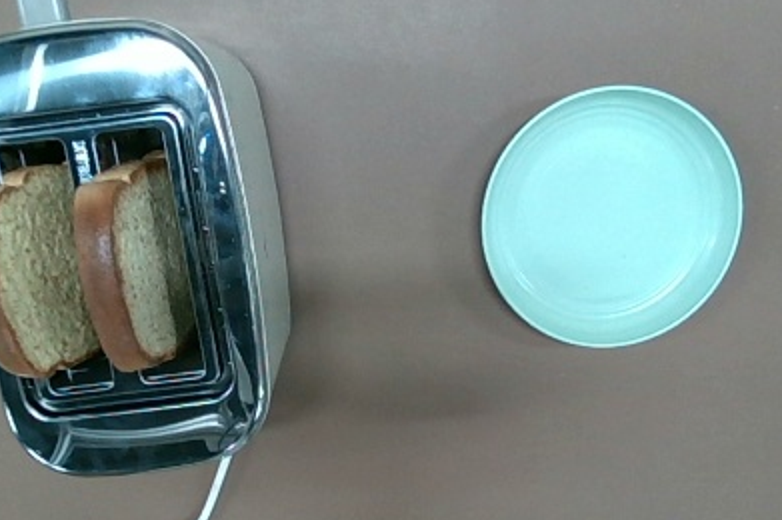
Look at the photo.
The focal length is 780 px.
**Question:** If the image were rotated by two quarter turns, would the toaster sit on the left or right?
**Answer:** right

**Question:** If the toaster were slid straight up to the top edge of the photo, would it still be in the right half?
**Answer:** no

